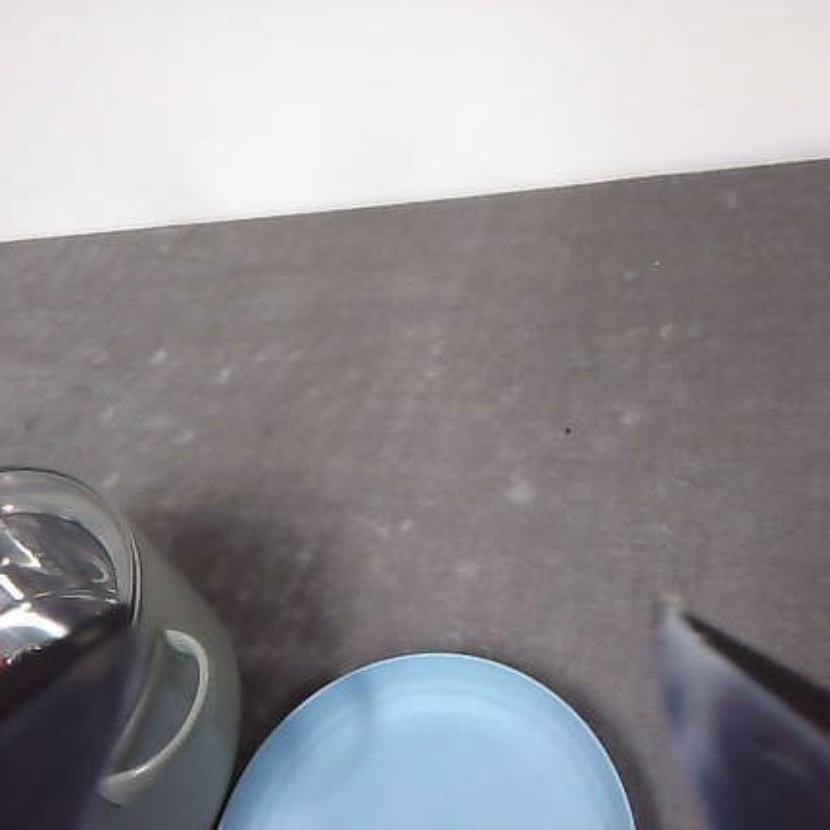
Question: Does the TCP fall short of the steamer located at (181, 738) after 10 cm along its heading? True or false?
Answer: true

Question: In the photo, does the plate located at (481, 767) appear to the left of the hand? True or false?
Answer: false

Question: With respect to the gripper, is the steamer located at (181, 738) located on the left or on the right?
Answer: left

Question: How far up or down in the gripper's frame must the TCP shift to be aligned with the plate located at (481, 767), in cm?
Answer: 22.7 cm down

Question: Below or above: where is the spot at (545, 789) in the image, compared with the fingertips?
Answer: below

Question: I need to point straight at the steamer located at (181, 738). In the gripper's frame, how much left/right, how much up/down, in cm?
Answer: 8.6 cm to the left, then 15.9 cm down

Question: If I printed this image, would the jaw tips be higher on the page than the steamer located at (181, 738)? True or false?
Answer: true

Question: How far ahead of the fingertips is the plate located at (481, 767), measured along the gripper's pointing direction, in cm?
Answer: around 23.1 cm

